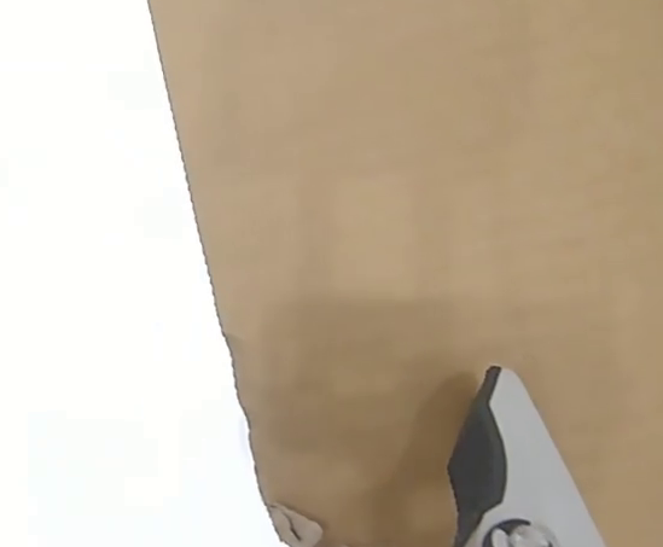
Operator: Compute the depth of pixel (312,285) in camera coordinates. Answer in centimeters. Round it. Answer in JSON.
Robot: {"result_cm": 14}
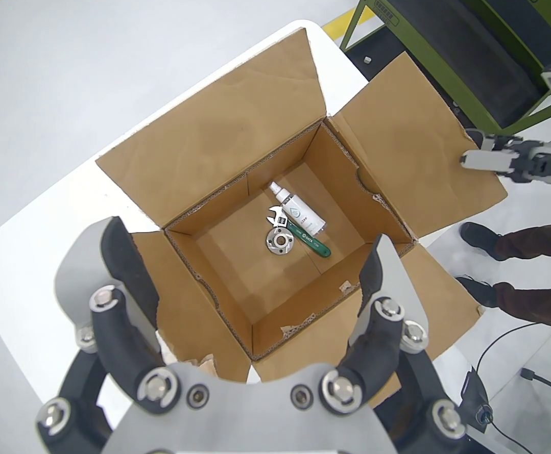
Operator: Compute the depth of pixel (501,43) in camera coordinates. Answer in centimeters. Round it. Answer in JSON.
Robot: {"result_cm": 88}
